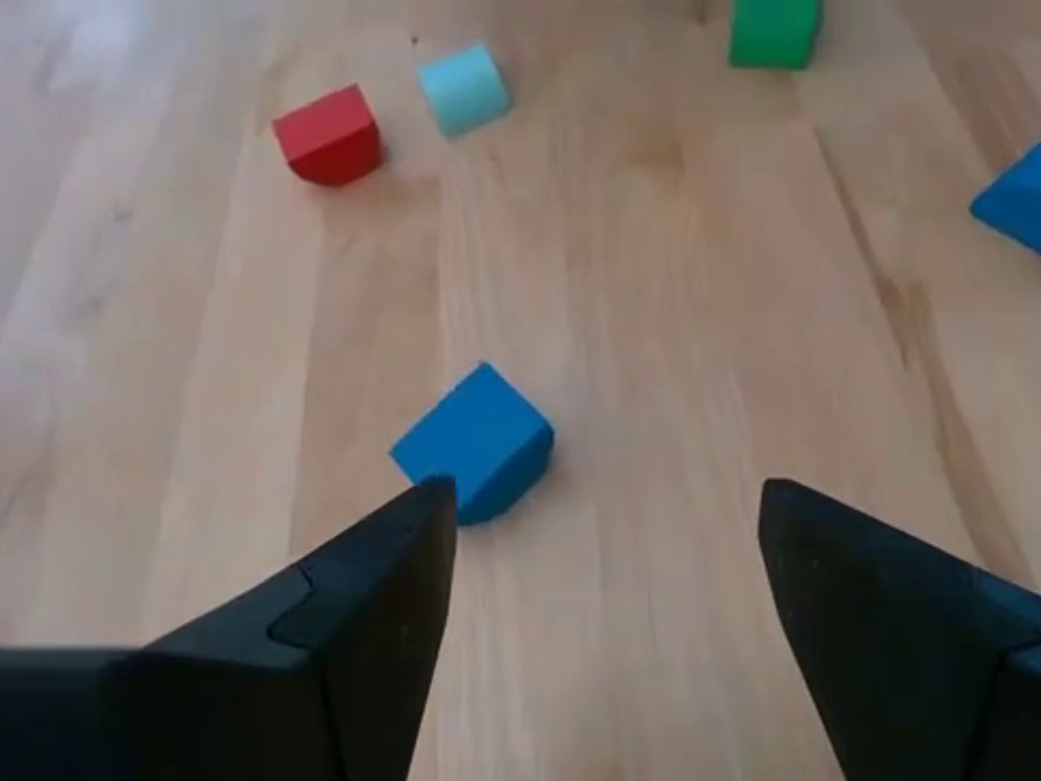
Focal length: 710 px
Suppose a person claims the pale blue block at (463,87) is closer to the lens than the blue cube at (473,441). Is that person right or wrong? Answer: wrong
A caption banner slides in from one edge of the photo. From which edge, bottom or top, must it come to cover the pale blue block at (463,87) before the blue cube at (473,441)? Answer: top
